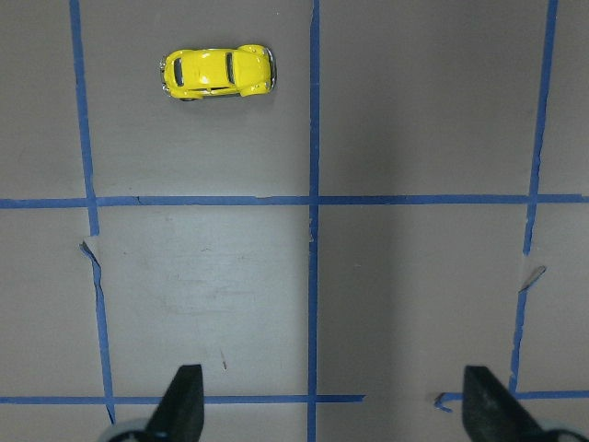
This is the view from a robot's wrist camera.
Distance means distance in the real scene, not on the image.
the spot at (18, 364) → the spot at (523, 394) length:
60.5cm
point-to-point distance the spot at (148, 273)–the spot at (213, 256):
7.6cm
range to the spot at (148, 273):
48.2cm
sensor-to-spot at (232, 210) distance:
47.0cm
